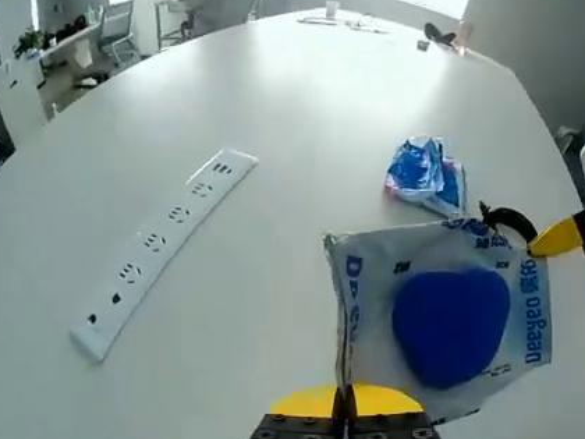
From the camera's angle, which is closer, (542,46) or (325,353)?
(325,353)

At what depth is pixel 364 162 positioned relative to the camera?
1.263 feet

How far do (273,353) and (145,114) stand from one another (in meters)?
0.472

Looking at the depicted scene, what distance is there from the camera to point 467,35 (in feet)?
3.644

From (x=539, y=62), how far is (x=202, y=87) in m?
2.161

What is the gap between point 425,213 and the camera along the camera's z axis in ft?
1.072

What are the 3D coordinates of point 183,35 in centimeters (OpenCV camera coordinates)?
(-110.5, -173.9, 224.2)

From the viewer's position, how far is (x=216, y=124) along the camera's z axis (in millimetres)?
437

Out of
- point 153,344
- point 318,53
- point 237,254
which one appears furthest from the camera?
point 318,53

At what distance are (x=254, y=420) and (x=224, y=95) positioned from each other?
51.1 centimetres

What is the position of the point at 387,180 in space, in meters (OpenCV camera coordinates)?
(0.118, -0.051, 0.352)

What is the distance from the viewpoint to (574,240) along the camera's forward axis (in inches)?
5.99

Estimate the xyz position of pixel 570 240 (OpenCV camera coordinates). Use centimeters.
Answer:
(21.8, 0.9, 15.5)

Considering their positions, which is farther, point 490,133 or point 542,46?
point 542,46

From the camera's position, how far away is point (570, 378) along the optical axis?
17.6 cm

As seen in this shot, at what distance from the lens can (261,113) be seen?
18.14 inches

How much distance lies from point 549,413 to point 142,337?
403 millimetres

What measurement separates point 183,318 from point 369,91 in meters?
0.535

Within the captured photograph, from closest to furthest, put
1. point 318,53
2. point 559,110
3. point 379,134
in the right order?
1. point 379,134
2. point 318,53
3. point 559,110

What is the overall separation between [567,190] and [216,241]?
0.660 metres

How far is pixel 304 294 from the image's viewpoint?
0.834 feet

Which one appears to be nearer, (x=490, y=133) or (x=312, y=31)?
(x=490, y=133)

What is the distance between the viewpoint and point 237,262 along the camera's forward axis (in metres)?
0.275
